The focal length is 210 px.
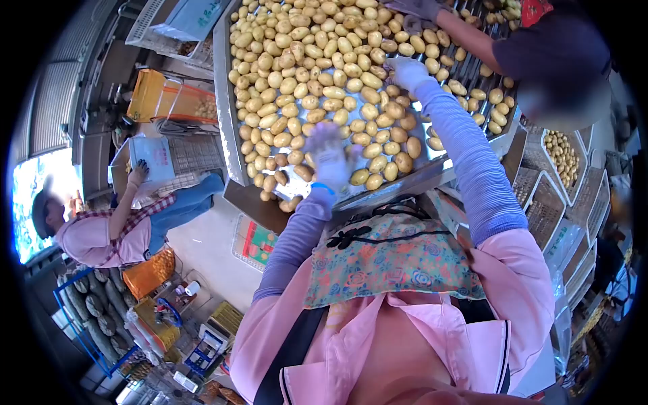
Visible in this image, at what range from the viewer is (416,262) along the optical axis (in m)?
0.22

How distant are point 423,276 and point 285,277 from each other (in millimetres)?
231

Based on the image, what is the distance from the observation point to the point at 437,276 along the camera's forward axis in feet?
0.68

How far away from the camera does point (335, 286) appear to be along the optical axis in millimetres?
237

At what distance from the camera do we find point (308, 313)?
0.22 meters

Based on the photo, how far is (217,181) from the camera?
1.55 m

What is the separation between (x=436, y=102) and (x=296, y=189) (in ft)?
1.42

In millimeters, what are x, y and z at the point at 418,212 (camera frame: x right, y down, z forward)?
(198, 22, 439)

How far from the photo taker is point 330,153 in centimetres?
47.8

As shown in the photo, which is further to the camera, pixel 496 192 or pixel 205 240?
pixel 205 240

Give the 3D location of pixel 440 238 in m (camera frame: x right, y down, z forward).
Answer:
(0.159, 0.053, 0.268)

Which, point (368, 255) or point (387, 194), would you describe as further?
point (387, 194)

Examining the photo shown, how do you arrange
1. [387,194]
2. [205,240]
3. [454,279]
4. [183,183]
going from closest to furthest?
[454,279] < [387,194] < [183,183] < [205,240]

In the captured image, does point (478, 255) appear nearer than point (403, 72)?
Yes

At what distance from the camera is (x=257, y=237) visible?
104.6 centimetres

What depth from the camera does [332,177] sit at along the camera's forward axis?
46.2 cm

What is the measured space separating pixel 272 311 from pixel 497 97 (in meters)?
0.70

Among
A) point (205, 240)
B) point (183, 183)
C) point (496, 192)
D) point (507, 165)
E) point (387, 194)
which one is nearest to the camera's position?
point (496, 192)

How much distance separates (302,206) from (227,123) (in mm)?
347

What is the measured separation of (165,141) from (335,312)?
51.18 inches

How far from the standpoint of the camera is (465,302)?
0.17m

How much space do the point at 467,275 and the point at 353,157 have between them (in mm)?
358

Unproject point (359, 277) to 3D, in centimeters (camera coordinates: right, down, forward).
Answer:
(3.6, 9.2, 24.3)
